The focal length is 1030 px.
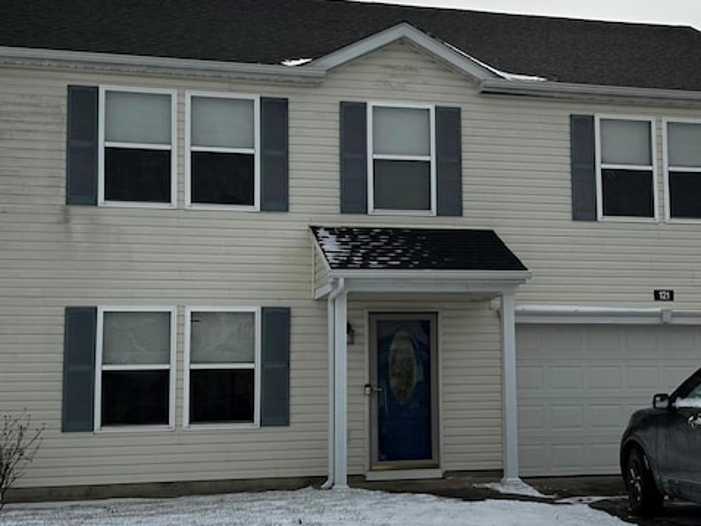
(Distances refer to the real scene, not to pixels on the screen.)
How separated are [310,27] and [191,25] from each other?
1931 millimetres

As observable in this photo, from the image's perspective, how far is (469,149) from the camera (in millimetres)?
14064

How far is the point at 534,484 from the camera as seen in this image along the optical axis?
43.7 feet

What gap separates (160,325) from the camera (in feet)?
42.7

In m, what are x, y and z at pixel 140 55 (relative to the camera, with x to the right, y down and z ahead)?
(-2.64, -2.61, 13.03)

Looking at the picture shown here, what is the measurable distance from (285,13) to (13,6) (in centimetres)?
403

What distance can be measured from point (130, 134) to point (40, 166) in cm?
116

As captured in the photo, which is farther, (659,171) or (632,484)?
(659,171)

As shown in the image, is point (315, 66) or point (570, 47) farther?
point (570, 47)

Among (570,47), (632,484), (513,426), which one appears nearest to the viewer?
(632,484)

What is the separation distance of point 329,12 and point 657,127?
5.48m

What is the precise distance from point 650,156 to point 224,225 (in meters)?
6.14

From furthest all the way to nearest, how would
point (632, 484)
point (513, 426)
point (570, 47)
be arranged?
point (570, 47) → point (513, 426) → point (632, 484)

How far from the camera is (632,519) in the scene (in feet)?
34.1

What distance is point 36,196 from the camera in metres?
12.8

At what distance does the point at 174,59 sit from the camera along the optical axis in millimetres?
13095

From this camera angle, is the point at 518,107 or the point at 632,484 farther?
the point at 518,107

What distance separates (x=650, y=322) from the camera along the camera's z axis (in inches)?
564

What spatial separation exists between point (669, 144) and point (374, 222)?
15.0 ft

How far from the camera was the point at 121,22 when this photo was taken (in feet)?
46.5

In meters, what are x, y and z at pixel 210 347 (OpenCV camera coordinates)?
(-1.76, 1.07, 13.14)

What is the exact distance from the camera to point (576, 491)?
495 inches

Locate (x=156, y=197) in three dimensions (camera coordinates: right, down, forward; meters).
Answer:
(-2.45, -0.83, 13.13)
